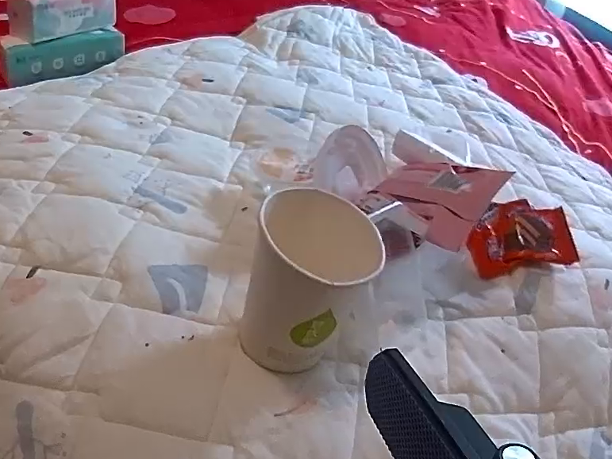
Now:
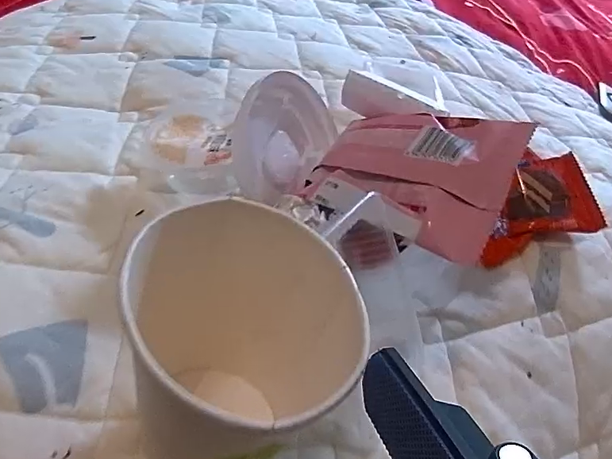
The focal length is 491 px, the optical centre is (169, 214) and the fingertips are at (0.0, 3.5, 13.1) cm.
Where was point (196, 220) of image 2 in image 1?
[301, 197]
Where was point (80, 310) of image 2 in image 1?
[203, 260]
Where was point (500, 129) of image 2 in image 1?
[491, 175]
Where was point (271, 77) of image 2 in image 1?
[345, 129]
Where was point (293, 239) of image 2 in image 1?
[351, 216]
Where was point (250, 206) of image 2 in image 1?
[328, 194]
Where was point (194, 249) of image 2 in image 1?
[293, 214]
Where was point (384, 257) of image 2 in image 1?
[405, 252]
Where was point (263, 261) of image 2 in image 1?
[333, 225]
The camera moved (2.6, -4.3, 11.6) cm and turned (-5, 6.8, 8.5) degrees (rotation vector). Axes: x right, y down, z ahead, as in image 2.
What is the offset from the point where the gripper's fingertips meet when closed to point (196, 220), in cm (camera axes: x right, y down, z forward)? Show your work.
Same point in image 1: (301, 197)
Lens distortion: small
Without the rotation = (301, 197) rotated by (5, -6.8, -8.5) degrees = (234, 140)
Disparity in y = 140 - 220 = -80 px
Pixels from centre = 140 - 214 = -74 px
Depth = (focal length * move down - pixels from centre * move ahead) / disparity = (491 * (-4.3) - (-74) * 11.6) / (-80) = (-2111.3 - (-858.4)) / (-80) = -1252.9 / (-80) = 15.7 cm
Right of the camera = (x - centre x) * depth / focal length = (196 - 169) * 15.7 / 491 = 0.9 cm
Down from the camera = (y - centre y) * depth / focal length = (220 - 214) * 15.7 / 491 = 0.2 cm
Offset = (right, down, depth) - fingertips = (0.9, 0.2, 15.7) - (0.0, 3.5, 13.1) = (0.9, -3.3, 2.6) cm
If I closed now, would that point be between the fingertips? no
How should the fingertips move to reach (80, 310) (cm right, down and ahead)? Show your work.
Same point in image 1: (203, 260)
Lens distortion: small
Without the rotation = (203, 260) rotated by (5, -6.8, -8.5) degrees = (148, 216)
Disparity in y = 216 - 310 = -94 px
Pixels from centre = 216 - 214 = 2 px
Depth = (focal length * move down - pixels from centre * move ahead) / disparity = (491 * (-4.3) - 2 * 11.6) / (-94) = (-2111.3 - 23.2) / (-94) = -2134.5 / (-94) = 22.7 cm
Right of the camera ~ -4.2 cm
Down from the camera ~ 4.6 cm
Offset = (right, down, depth) - fingertips = (-4.2, 4.6, 22.7) - (0.0, 3.5, 13.1) = (-4.2, 1.1, 9.6) cm
If I closed now, would that point be between the fingertips? no
